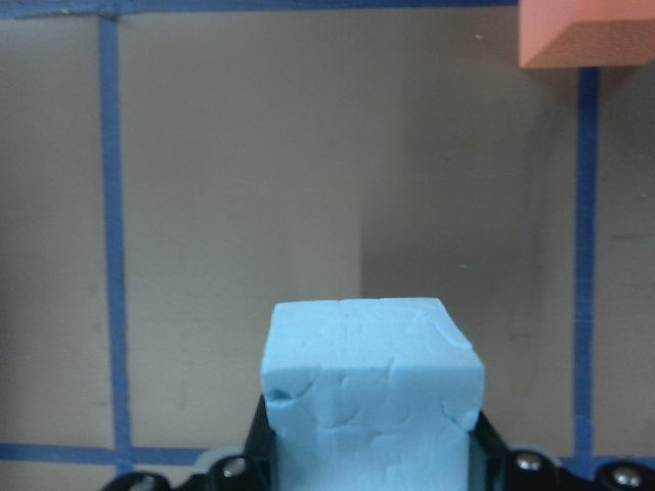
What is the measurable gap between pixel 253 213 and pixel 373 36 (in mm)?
108

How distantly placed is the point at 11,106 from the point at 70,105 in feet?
0.106

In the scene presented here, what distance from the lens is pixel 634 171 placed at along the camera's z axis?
0.236 meters

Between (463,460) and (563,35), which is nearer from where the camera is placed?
(463,460)

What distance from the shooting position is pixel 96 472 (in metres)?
0.262

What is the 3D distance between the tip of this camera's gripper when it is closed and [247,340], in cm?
10.8

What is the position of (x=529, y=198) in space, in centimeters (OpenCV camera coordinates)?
(10.0, -2.3, 23.9)

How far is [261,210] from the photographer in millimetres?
247

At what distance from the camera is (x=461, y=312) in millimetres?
245

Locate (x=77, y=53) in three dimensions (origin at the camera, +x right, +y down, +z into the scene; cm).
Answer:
(-13.1, -10.0, 24.6)

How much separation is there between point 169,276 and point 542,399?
205 mm

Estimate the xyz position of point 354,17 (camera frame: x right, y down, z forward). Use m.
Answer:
(0.012, -0.114, 0.237)

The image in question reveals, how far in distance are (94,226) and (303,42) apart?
0.477ft

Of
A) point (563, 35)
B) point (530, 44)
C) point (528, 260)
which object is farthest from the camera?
point (528, 260)

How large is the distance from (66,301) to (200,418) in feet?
0.316

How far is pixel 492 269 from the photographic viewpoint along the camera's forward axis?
0.243m

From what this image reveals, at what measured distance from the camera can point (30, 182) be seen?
0.253 metres

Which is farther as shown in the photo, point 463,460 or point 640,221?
point 640,221

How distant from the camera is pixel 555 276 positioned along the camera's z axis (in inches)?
9.50

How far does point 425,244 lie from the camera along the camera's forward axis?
244 mm

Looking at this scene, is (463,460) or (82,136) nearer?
(463,460)

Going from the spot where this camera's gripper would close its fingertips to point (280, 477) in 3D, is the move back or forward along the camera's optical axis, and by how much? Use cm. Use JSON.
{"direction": "back", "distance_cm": 2.7}

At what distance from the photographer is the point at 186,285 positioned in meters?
0.252

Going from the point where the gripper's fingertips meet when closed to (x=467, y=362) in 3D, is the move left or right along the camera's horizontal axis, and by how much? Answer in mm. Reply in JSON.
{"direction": "right", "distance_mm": 25}

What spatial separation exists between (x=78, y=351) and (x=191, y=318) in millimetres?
66

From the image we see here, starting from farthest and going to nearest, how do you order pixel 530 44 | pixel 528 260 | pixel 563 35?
1. pixel 528 260
2. pixel 530 44
3. pixel 563 35

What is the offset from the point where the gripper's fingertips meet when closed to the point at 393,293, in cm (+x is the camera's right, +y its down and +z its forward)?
(2.1, -3.3, 8.7)
